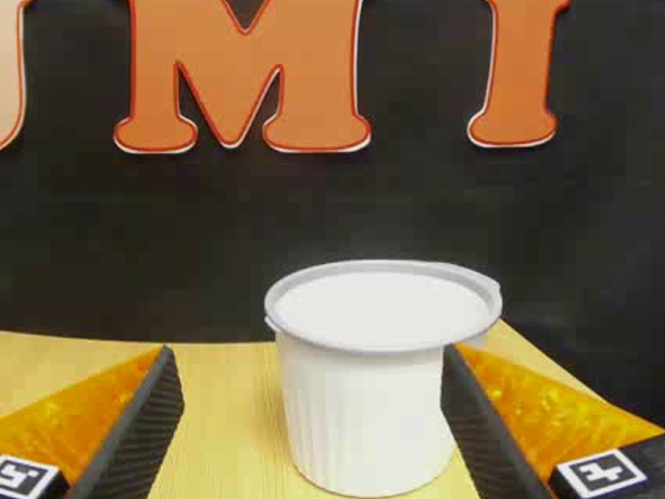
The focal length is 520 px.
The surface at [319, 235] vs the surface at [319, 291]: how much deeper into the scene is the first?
~24.5 centimeters
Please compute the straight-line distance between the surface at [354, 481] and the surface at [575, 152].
~65.3 centimeters
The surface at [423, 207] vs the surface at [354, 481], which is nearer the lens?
the surface at [354, 481]
